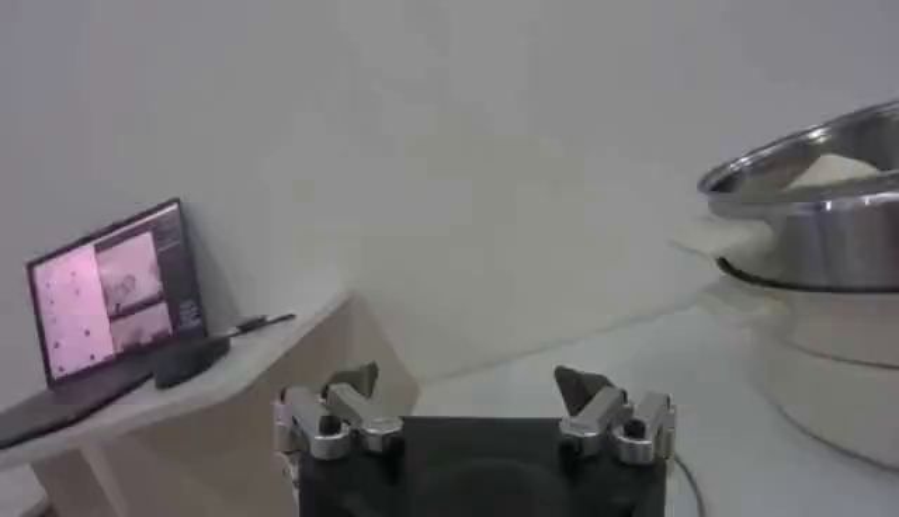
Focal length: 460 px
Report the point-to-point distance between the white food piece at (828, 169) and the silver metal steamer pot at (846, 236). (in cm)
18.3 centimetres
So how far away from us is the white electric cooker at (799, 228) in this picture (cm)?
30.2 centimetres
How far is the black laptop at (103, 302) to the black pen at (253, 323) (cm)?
34.6 centimetres
